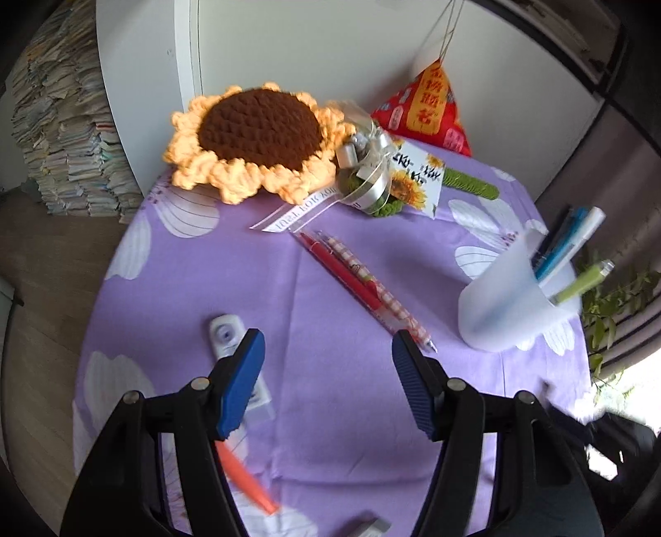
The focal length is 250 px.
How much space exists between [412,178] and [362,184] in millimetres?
74

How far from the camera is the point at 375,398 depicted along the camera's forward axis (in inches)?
6.35

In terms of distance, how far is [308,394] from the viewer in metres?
0.16

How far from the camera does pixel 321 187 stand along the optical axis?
0.23 meters

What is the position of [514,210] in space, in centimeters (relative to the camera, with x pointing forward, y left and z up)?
(31.7, -28.8, 9.4)

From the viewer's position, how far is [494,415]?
6.1 centimetres

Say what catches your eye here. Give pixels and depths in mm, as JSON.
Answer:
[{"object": "crocheted sunflower", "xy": [256, 136], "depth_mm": 194}, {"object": "red hanging charm", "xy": [425, 108], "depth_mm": 361}, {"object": "lilac flower-print tablecloth", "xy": [330, 330], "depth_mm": 183}]

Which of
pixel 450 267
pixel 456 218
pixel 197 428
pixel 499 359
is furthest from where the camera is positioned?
pixel 456 218

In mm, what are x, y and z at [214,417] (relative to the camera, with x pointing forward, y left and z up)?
(64, 37, -47)

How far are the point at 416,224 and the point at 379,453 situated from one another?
0.709 feet

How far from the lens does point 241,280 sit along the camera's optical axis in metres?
0.19

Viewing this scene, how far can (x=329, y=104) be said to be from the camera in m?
0.26

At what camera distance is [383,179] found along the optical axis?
8.50 inches

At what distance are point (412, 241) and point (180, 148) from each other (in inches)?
9.73

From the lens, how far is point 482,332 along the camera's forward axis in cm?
17.5

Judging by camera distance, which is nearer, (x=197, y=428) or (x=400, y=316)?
(x=197, y=428)

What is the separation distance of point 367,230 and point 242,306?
0.13 meters

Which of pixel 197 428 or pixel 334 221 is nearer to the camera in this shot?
pixel 197 428
